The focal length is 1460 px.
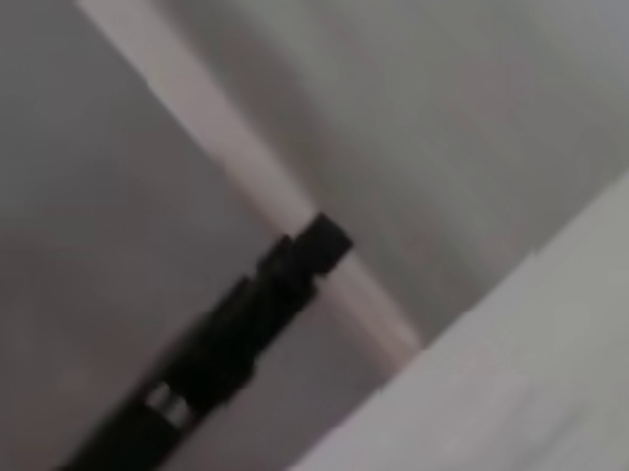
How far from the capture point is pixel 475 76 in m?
0.997

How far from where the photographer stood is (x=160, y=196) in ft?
5.797

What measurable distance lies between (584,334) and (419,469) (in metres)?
0.099

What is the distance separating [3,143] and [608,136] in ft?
3.185

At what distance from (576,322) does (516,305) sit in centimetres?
6.6

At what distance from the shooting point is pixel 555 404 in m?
0.644

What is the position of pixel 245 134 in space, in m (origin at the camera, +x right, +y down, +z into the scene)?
(-0.075, -0.111, 1.601)

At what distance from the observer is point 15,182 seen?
1720mm

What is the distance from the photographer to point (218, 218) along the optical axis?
179.2cm

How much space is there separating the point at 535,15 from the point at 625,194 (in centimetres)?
14.1

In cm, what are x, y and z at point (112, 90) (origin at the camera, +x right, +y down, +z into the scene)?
(-23.5, -17.0, 172.2)

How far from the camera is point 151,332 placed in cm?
180.2

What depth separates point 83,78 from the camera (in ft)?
5.612

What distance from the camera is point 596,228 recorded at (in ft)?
2.533

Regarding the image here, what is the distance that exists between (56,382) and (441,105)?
2.791 ft

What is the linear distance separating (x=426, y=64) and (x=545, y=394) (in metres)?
0.440

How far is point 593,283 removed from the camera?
718 millimetres

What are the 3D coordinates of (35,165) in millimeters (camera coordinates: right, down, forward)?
(-323, -82, 1720)
